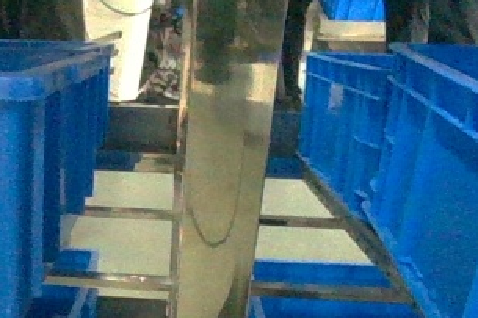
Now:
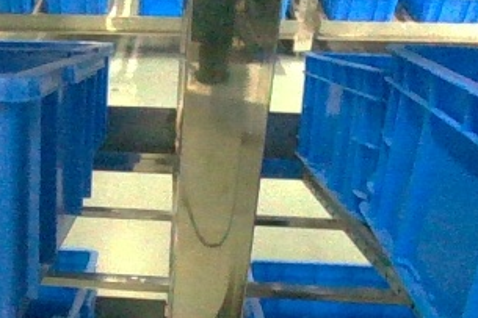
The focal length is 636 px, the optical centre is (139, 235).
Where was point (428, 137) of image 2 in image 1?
[430, 135]
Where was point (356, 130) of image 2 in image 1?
[358, 129]
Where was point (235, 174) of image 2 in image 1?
[238, 173]
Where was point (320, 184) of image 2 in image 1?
[321, 183]
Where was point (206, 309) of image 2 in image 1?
[209, 306]
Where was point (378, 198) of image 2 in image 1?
[380, 196]
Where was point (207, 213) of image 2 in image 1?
[210, 211]
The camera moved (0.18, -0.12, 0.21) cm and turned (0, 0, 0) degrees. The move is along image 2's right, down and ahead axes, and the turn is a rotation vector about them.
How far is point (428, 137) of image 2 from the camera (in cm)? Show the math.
In image 1: (430, 135)
Lens distortion: small
With the camera's turn undone = (430, 135) rotated by (0, 0, 0) degrees = (430, 135)
Parallax in x = 430 - 428 = 2 px, too small to triangulate
Estimated depth ≈ 49.2 cm
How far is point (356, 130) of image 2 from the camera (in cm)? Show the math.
In image 1: (358, 129)
Lens distortion: small
With the camera's turn undone = (358, 129) rotated by (0, 0, 0) degrees = (358, 129)
Parallax in x = 358 - 356 = 2 px, too small to triangulate
Estimated depth ≈ 72.1 cm
